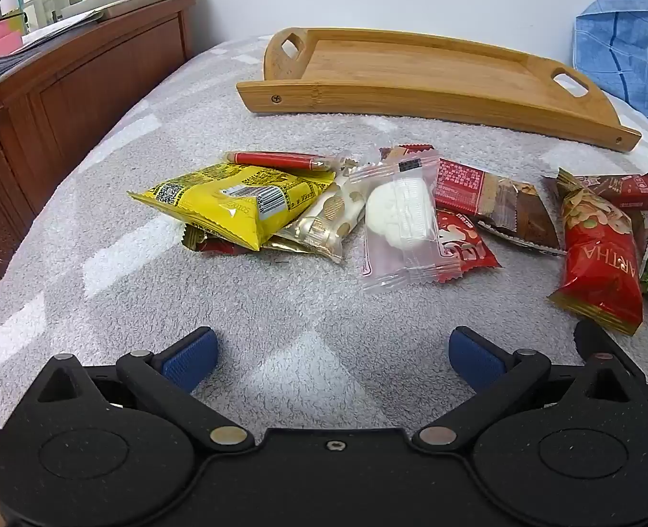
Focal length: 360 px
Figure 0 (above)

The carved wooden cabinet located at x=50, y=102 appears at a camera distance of 25 centimeters.
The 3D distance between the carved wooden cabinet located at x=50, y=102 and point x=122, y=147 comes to 11 centimeters.
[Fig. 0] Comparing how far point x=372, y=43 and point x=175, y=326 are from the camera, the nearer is point x=175, y=326.
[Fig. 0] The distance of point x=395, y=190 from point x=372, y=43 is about 36 centimeters.
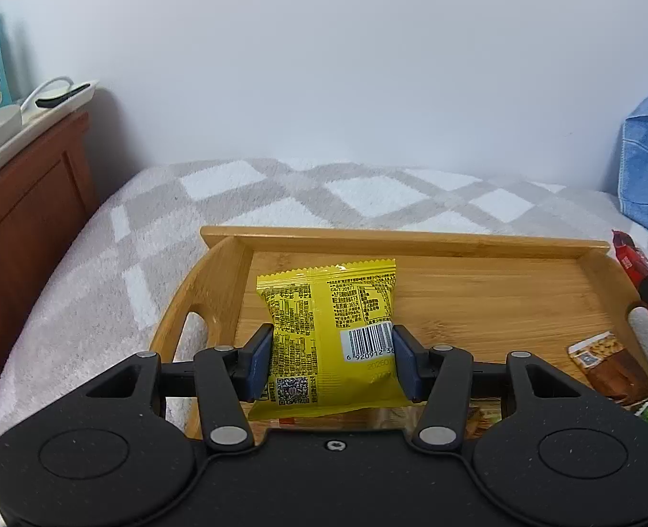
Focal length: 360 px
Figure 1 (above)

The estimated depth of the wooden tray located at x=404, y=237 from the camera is 27 centimeters.
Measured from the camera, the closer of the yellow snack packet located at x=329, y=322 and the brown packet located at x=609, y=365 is the yellow snack packet.
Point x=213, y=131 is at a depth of 45 centimeters.
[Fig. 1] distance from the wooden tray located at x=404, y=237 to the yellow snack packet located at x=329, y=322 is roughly 14 centimeters
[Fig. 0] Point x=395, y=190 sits 16 centimeters from the camera.
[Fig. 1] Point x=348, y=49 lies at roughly 37 centimeters from the camera.
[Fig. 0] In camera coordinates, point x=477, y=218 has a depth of 17 centimeters.
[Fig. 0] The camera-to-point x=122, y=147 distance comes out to 28 centimeters.
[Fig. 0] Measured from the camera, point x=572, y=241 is 16 centimeters away.
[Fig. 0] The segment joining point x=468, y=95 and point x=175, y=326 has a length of 26 centimeters.
